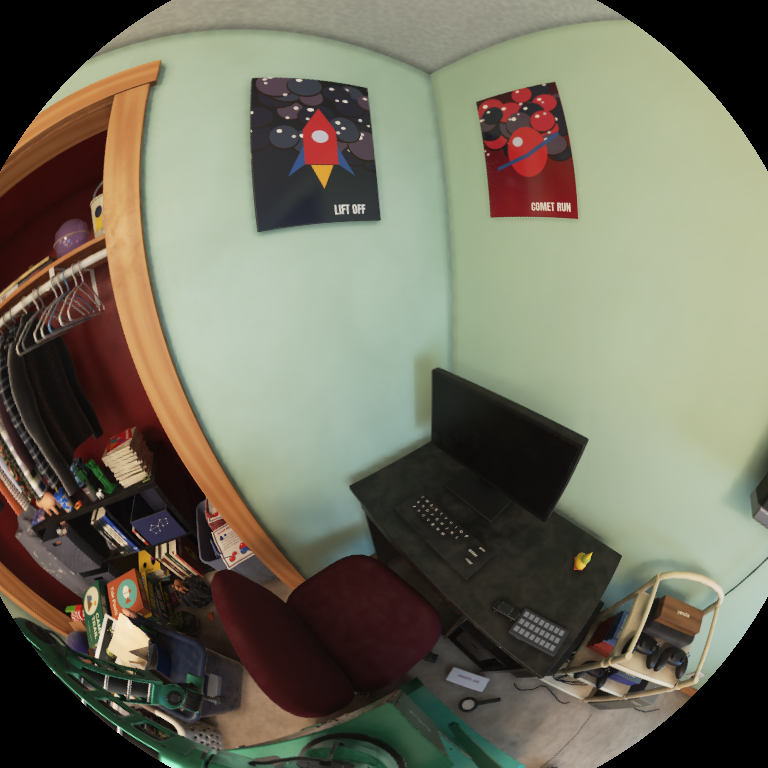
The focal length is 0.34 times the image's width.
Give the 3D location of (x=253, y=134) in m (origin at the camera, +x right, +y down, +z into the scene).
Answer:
(-0.279, -0.533, 0.334)

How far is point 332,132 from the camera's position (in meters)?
0.419

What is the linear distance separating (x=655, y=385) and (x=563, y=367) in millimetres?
259

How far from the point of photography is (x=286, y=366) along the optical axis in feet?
2.002

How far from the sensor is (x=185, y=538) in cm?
104.2

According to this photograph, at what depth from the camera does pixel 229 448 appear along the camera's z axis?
0.587 m

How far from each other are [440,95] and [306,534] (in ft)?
5.294

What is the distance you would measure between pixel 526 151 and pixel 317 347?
749 millimetres

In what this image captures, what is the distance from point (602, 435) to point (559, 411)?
0.484ft

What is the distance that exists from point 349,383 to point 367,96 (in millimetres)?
833

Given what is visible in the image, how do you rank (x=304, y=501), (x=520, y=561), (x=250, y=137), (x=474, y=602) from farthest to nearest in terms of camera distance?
(x=304, y=501) → (x=520, y=561) → (x=474, y=602) → (x=250, y=137)

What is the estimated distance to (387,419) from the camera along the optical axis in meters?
0.868

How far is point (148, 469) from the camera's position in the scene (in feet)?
2.612

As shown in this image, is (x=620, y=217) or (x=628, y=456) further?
(x=628, y=456)

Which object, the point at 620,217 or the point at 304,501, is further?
the point at 304,501

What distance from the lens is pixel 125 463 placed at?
2.296 ft

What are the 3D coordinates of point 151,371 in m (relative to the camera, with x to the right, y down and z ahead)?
(-0.488, -0.026, 0.404)

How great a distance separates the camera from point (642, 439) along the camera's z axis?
0.418m

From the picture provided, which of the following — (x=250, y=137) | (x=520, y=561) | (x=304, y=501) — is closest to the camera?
(x=250, y=137)

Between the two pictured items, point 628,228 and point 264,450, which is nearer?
point 628,228

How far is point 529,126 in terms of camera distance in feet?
1.168

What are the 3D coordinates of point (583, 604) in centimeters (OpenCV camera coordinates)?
(48.0, 53.1, 34.4)

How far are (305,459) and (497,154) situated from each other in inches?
40.47
